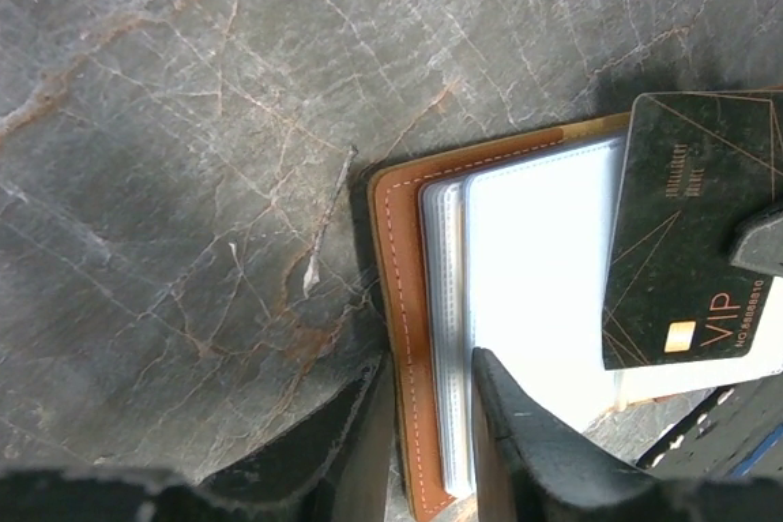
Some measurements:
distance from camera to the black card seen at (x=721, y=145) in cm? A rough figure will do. 16
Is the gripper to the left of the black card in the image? Yep
